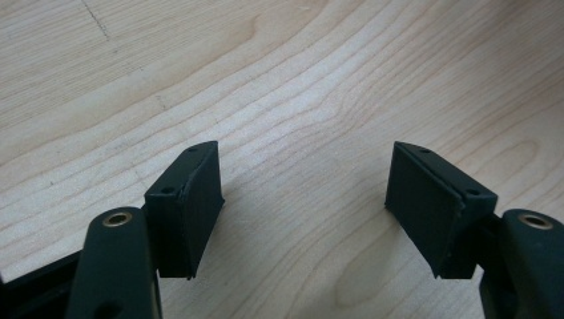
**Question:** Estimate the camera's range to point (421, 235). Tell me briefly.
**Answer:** About 3.0 inches from the camera.

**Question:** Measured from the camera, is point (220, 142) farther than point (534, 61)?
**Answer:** No.

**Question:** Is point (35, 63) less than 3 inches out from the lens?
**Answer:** No.

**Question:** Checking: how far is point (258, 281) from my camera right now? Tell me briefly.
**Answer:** Estimated at 3.6 inches.

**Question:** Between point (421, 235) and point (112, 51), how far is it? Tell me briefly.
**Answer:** 6.2 inches

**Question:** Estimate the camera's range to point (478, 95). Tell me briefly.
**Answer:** Estimated at 5.1 inches.

